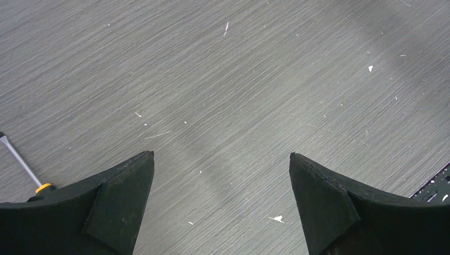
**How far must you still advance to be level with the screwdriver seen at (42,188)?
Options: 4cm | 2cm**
4cm

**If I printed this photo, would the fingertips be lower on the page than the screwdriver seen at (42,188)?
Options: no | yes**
no

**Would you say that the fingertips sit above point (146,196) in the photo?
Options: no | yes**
yes

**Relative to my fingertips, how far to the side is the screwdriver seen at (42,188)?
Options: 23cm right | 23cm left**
23cm left

